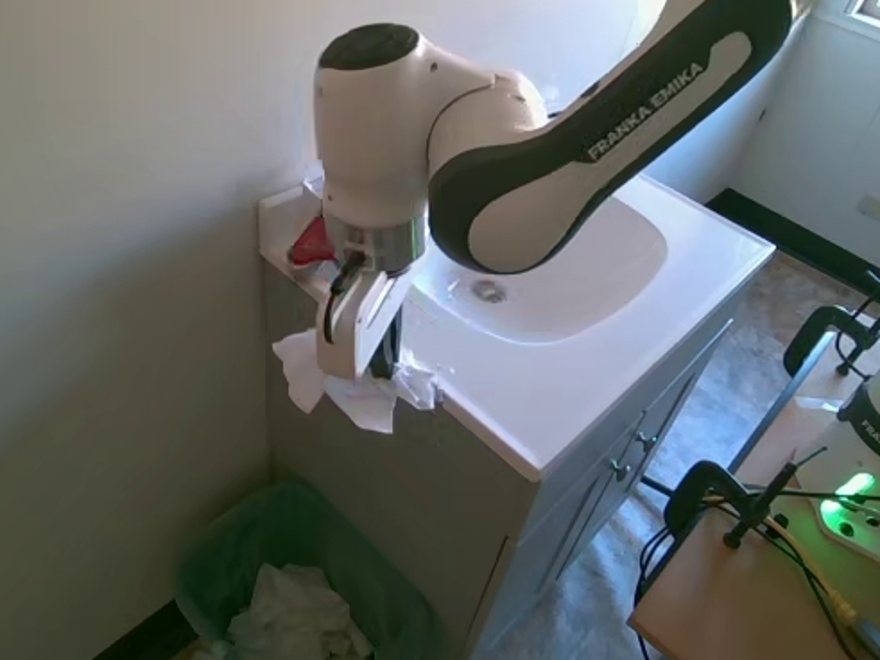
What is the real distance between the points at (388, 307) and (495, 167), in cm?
21.9
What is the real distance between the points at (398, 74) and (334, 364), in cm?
23.8
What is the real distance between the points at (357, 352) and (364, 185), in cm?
13.9
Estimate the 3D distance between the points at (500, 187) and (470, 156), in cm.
3.4
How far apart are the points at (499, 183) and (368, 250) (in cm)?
15.7
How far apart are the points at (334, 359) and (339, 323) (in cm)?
3.8
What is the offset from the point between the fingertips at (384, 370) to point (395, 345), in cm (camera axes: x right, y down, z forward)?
1.2, -2.7, -2.3
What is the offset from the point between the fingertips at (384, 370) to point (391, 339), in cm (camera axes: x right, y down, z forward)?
1.0, -3.3, -4.1
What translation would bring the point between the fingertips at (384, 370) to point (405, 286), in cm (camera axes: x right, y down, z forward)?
2.5, -8.5, -6.8
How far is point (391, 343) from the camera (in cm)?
69.6
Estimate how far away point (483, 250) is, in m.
0.468
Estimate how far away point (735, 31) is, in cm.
41.6
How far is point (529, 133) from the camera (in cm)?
46.0
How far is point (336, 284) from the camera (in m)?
0.550
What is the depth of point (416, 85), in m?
0.490
